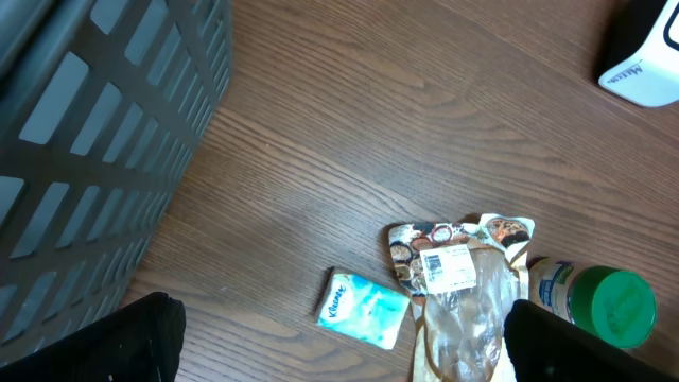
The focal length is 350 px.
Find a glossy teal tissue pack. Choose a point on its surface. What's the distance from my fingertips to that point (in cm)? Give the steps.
Where the fingertips would meet: at (337, 314), depth ~ 9.5 cm
Glossy teal tissue pack: at (362, 308), depth ~ 30.9 cm
Forward = object depth - fingertip depth = 30.9 - 9.5 = 21.4 cm
Right of the fingertips ~ 2.0 cm
Down from the fingertips ~ 7.1 cm
Straight-line distance = sqrt(forward**2 + right**2 + down**2) = sqrt(21.4**2 + 2.0**2 + 7.1**2) = 22.6 cm
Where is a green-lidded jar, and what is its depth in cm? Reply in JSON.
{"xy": [599, 296], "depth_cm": 28.8}
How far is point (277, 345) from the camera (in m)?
0.324
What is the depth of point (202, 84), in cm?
23.1
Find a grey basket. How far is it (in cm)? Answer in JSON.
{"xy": [117, 64], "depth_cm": 11.7}
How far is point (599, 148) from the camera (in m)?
0.398
